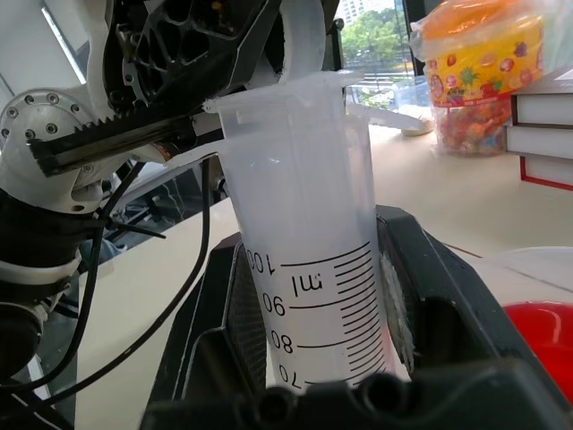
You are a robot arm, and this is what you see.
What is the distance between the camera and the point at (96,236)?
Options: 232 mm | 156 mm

232 mm

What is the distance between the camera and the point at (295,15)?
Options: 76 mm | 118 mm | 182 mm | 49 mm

76 mm

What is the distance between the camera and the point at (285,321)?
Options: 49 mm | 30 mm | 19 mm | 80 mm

80 mm

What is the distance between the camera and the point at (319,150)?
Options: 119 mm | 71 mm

71 mm

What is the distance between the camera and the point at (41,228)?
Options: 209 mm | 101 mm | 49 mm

209 mm

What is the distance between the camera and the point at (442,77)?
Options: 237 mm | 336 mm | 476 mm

476 mm

